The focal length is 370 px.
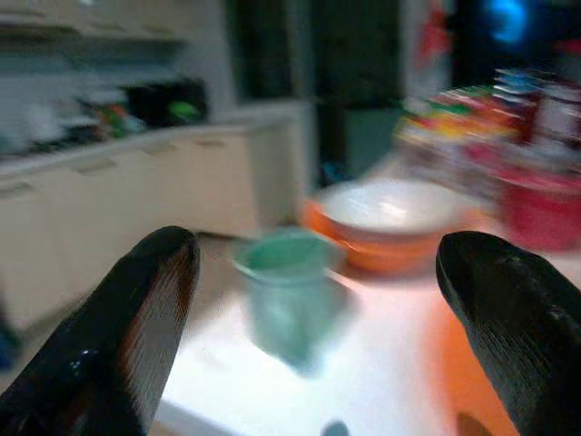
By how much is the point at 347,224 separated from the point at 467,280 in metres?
0.270

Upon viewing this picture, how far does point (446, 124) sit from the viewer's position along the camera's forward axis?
0.524 meters

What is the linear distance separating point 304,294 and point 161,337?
195mm

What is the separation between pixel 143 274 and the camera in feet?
0.233

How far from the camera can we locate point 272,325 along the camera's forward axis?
0.264 metres

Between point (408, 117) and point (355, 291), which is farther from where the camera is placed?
point (408, 117)

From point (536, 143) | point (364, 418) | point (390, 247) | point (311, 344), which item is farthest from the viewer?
point (536, 143)

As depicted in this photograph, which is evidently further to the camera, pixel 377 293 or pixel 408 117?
pixel 408 117

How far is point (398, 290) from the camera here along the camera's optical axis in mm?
359

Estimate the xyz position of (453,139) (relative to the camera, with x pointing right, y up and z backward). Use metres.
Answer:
(0.218, 0.103, -0.499)

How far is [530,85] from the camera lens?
519 mm

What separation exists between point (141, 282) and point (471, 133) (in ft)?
1.698

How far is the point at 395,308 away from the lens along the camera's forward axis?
0.335m

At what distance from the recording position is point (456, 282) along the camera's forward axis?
9.1 centimetres

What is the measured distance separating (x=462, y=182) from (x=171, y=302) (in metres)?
0.508

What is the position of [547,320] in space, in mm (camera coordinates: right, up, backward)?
(43, -18, -62)

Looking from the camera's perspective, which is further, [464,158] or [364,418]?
[464,158]

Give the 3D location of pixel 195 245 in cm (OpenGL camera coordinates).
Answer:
(-2.5, -0.8, -9.6)

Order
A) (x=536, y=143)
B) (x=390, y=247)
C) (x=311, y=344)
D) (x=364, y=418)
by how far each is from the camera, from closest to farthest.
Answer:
(x=364, y=418), (x=311, y=344), (x=390, y=247), (x=536, y=143)

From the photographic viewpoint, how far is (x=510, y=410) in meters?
0.074

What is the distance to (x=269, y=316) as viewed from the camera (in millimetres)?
260

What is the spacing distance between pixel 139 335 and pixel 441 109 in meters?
0.608

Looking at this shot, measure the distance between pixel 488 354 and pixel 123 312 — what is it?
7.4 centimetres
